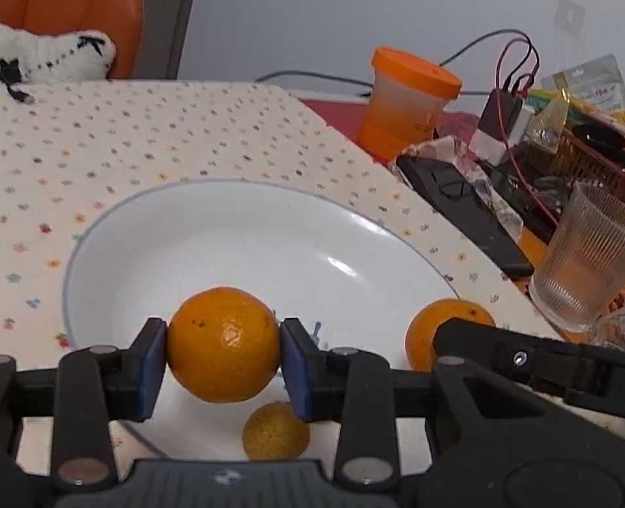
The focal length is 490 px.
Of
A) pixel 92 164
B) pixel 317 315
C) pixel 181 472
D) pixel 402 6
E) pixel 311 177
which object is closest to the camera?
pixel 181 472

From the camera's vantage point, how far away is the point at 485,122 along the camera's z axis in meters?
0.622

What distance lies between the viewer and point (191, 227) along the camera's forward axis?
262mm

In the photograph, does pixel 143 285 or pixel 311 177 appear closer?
pixel 143 285

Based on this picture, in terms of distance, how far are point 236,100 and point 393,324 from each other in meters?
0.335

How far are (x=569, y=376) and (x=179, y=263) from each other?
195 mm

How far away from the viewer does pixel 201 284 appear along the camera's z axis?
9.88 inches

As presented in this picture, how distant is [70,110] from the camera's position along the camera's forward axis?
37.8 centimetres

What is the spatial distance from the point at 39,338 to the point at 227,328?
0.379ft

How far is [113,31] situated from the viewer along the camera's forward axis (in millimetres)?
691

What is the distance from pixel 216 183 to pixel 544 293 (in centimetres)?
27.3

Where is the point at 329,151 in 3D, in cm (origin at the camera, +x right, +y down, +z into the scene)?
(1.8, -9.9, 46.6)

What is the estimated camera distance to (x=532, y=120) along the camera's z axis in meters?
0.643

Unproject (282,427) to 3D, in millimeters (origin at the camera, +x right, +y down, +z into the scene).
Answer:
(-10, 66, 177)

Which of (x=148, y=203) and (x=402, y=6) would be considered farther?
(x=402, y=6)

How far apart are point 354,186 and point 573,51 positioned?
0.589 m

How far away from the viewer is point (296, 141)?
1.527ft

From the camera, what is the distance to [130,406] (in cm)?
9.8

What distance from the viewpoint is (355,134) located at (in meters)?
0.533

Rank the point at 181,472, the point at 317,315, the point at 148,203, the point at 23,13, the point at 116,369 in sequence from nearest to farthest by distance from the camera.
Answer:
the point at 181,472 < the point at 116,369 < the point at 148,203 < the point at 317,315 < the point at 23,13

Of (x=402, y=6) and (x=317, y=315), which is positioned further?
(x=402, y=6)

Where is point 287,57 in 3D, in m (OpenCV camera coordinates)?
(-0.059, -0.541, 1.268)

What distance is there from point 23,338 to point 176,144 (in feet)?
0.754
